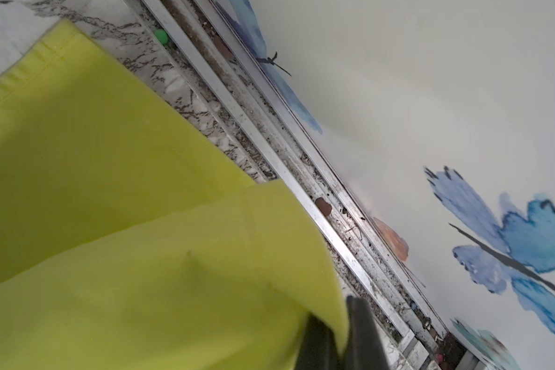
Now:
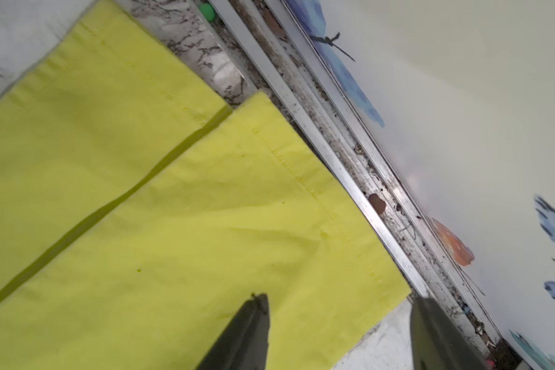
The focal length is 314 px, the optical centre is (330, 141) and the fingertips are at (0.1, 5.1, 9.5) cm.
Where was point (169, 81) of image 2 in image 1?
[122, 92]
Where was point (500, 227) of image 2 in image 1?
[414, 207]
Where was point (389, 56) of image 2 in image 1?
[313, 68]
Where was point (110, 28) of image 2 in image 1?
[69, 46]
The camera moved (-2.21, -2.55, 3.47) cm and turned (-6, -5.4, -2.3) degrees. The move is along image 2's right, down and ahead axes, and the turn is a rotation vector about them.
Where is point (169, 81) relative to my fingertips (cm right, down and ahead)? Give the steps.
Same point in image 1: (122, 92)
Lens distortion: small
With the camera's turn undone = (122, 92) rotated by (6, 5.4, 2.3) degrees = (161, 54)
Shift in y = 54 - 81 = -27 px
Pixels from centre = 54 - 141 = -87 px
Depth = (focal length * move down - pixels from centre * move ahead) / shift = (314 * (-2.55) - (-87) * 3.47) / (-27) = (-800.7 - (-301.89)) / (-27) = -498.81 / (-27) = 18.5 cm
Right of the camera ≈ -9.5 cm
Down from the camera ≈ -3.3 cm
From the fingertips = (right, down, depth) - fingertips = (-9.5, -3.3, 18.5) - (0.1, 5.1, 9.5) = (-9.6, -8.4, 9.0) cm
Between the fingers? no
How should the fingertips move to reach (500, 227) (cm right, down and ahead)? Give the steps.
Same point in image 1: (414, 207)
Lens distortion: small
With the camera's turn undone = (414, 207) rotated by (6, 5.4, 2.3) degrees = (443, 179)
Shift in x = 443 - 500 = -57 px
Pixels from centre = 443 - 330 = 113 px
Depth = (focal length * move right - pixels from centre * move ahead) / shift = (314 * (-2.21) - 113 * 3.47) / (-57) = (-693.94 - 392.11) / (-57) = -1086.05 / (-57) = 19.1 cm
Right of the camera ≈ 10.3 cm
Down from the camera ≈ 4.9 cm
From the fingertips = (right, down, depth) - fingertips = (10.3, 4.9, 19.1) - (0.1, 5.1, 9.5) = (10.2, -0.2, 9.6) cm
Between the fingers? no
